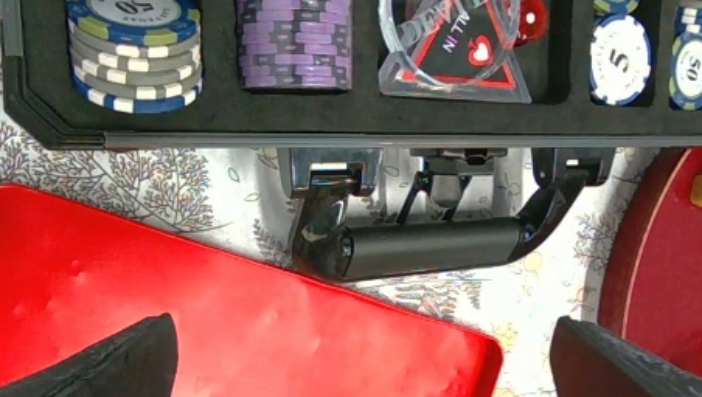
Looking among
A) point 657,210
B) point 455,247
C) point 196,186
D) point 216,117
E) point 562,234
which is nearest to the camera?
point 216,117

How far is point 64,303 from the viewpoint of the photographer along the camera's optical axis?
0.256m

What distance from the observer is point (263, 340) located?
29.2cm

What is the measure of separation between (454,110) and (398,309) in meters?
0.101

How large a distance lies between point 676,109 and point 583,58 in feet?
0.234

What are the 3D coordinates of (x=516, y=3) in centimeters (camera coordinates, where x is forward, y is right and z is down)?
(26.7, 6.5, -7.6)

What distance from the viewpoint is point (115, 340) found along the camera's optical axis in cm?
12.2

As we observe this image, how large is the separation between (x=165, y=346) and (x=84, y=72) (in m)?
0.101

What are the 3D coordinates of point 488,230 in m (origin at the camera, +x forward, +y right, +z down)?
(0.310, 0.064, 0.015)

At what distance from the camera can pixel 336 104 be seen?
24.2 cm

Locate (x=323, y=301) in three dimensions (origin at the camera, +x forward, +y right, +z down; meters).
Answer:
(0.301, -0.012, 0.047)

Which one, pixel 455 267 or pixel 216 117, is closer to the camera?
pixel 216 117

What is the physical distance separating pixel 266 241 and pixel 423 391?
114 millimetres

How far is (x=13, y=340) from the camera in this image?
0.249 meters

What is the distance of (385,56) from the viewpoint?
0.253m

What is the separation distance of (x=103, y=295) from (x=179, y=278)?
30 millimetres

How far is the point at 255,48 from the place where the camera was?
8.68 inches

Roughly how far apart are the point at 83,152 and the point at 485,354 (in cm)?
21.5

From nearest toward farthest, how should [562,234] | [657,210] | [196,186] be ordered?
[196,186] < [562,234] < [657,210]

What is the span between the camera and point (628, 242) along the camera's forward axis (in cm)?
36.0

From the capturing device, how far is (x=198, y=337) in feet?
0.919

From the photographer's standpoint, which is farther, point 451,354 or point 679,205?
point 679,205

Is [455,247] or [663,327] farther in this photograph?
[663,327]
